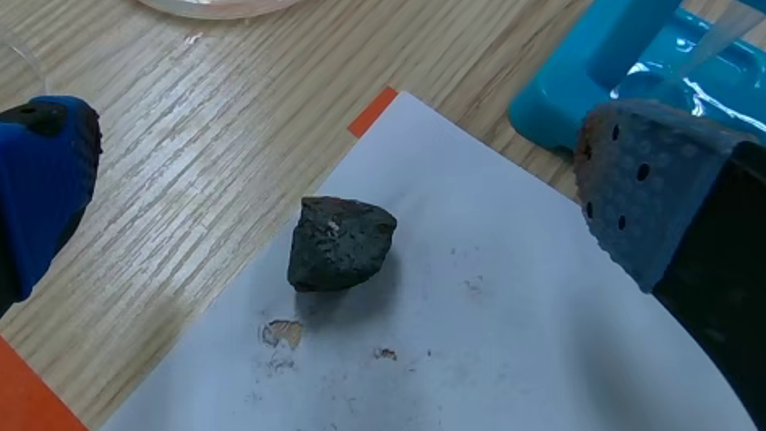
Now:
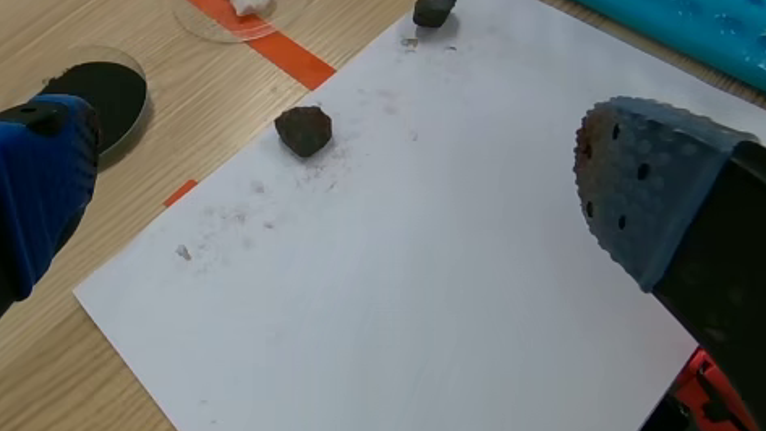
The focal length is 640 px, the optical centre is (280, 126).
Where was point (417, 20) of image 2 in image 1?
[301, 280]
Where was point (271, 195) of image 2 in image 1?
out of view
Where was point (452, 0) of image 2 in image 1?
[387, 231]
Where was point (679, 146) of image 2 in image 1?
on the gripper
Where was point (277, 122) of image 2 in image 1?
out of view
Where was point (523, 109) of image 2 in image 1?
out of view
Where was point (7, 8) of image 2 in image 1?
out of view
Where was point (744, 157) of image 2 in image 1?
on the gripper
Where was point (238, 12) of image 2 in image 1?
out of view
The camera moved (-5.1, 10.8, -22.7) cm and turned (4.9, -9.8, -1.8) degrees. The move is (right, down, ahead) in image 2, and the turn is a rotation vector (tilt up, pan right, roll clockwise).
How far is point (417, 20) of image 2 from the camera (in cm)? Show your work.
Match in image 1: (301, 280)
Lens distortion: small
Corrected for the turn = (301, 280) rotated by (-4.9, 9.8, 1.8) degrees = (408, 346)
Disparity in y = 346 − 20 = 326 px
Pixels from centre = 346 − 126 = 220 px
Depth = (focal length × move down − pixels from centre × move ahead) ÷ disparity = (640 × 10.8 − 220 × (-22.7)) ÷ 326 = (6912 − (-4994)) ÷ 326 = 11906 ÷ 326 = 36.5 cm
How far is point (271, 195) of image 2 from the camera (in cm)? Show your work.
Match in image 1: out of view, so can't triangulate
Estimated depth ≈ 31.7 cm
